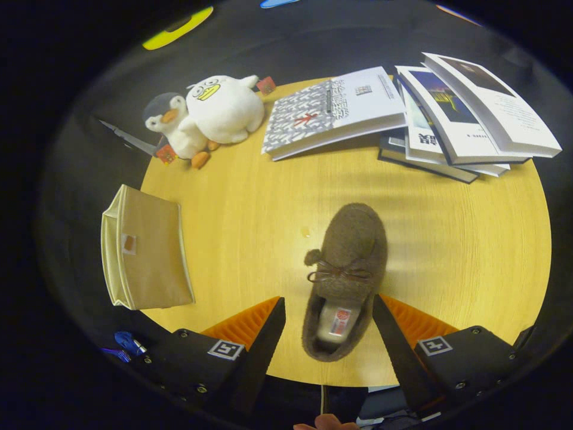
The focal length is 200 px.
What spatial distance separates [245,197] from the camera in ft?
1.218

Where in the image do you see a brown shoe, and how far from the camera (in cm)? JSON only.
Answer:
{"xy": [346, 280], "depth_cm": 19.7}

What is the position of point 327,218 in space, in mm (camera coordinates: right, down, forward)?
(62, 7, 296)

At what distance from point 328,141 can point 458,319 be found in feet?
1.220

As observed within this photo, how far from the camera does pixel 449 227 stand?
0.204m

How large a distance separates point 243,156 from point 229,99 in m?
0.149

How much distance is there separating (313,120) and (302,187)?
12.9 cm

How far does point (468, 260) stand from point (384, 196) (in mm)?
172

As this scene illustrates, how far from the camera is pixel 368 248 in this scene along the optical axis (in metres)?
0.201

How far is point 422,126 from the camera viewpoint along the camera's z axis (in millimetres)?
184

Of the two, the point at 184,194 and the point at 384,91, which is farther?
the point at 184,194

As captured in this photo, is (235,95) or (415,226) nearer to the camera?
(415,226)

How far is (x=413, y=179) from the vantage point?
9.60 inches

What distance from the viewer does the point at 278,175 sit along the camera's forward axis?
0.354 m

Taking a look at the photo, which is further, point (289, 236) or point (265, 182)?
point (265, 182)

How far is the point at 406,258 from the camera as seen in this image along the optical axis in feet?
0.732

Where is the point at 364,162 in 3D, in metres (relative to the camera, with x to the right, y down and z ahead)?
(0.124, -0.100, 0.290)

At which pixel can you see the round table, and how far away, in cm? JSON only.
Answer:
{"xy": [465, 251], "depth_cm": 18.4}

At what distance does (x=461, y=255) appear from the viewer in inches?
7.31

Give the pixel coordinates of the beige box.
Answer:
(146, 254)
